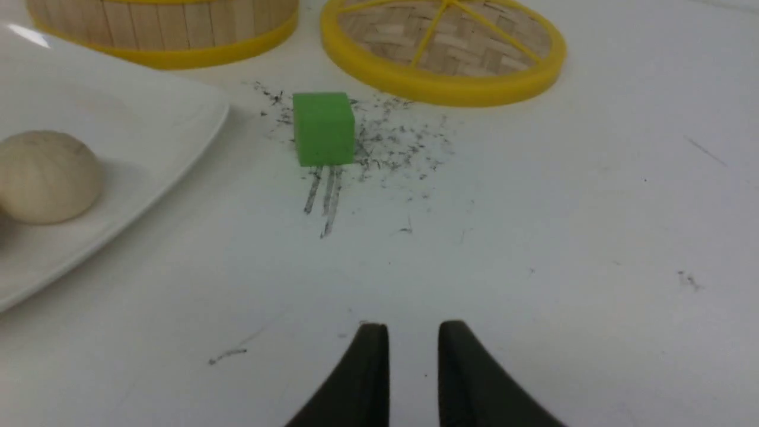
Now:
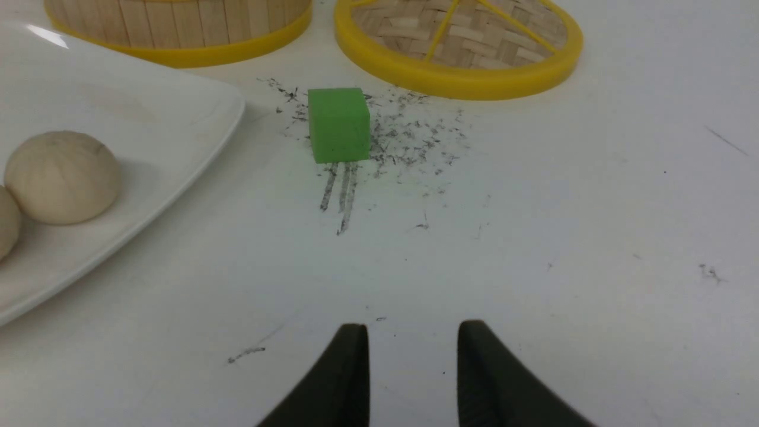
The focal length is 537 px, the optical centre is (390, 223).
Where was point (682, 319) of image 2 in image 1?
[660, 324]
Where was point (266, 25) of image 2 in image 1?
[252, 28]
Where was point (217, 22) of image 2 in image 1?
[202, 24]
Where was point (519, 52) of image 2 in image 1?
[503, 60]
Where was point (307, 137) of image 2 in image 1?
[292, 141]
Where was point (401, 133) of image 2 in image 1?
[386, 137]
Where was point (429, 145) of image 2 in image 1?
[414, 150]
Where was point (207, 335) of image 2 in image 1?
[187, 337]
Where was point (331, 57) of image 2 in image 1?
[317, 62]
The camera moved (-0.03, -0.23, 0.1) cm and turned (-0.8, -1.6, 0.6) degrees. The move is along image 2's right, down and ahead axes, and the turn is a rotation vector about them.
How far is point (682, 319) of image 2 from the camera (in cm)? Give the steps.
Match in image 1: (660, 324)
Lens distortion: small
With the camera's turn undone = (660, 324) rotated by (0.8, 1.6, -0.6) degrees = (679, 315)
Parallax in y = 315 - 319 = -4 px, too small to triangulate
Depth ≈ 27.2 cm
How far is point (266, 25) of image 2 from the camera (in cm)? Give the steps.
Match in image 1: (252, 28)
Lens distortion: small
With the camera's turn undone = (252, 28) rotated by (0.8, 1.6, -0.6) degrees = (265, 22)
Parallax in y = 22 - 25 = -3 px, too small to triangulate
Depth ≈ 43.0 cm
